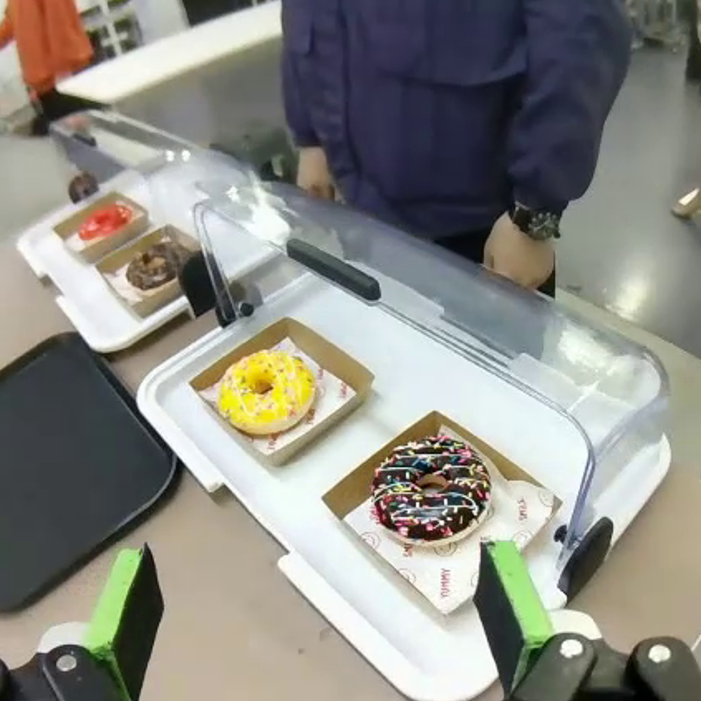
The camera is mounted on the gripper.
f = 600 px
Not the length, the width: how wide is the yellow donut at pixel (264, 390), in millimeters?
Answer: About 90 mm across.
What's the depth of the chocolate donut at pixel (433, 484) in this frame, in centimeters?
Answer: Depth: 46.1 cm.
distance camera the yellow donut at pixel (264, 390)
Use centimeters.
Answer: The yellow donut at pixel (264, 390) sits about 57.9 cm away.
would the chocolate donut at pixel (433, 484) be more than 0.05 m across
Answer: Yes
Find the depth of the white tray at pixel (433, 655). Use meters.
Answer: Its depth is about 0.388 m.
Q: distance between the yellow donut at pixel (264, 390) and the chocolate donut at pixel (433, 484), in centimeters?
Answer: About 20.3 cm apart.
